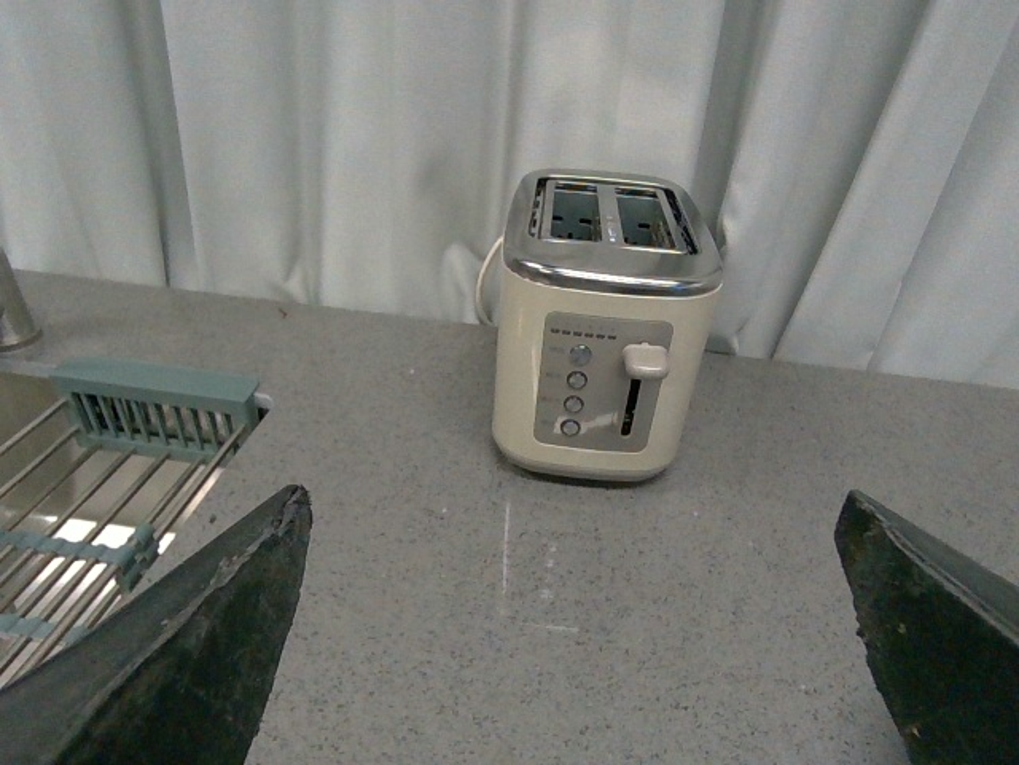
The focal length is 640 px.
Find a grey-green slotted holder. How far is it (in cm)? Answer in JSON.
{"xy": [153, 410], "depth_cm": 58.7}
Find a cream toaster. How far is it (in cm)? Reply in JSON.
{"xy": [610, 266], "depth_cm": 40.5}
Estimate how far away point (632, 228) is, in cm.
50.2
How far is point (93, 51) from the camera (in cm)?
59.2
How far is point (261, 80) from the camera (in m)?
0.596
